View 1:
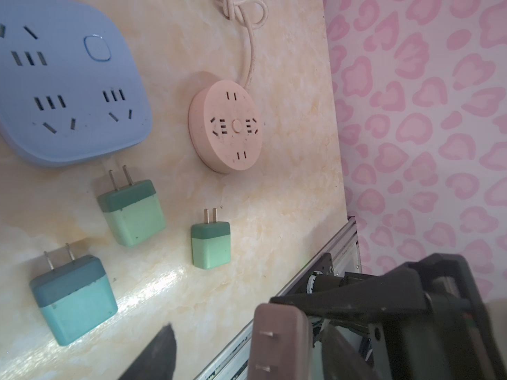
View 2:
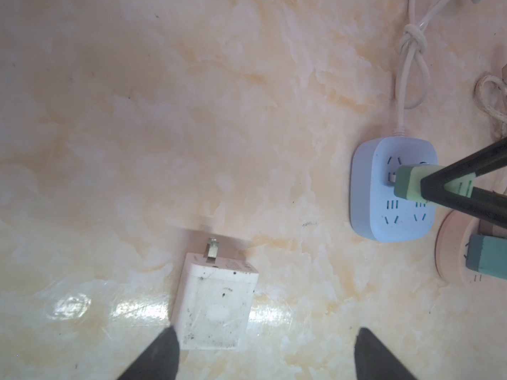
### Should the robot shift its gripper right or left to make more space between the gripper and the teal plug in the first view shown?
right

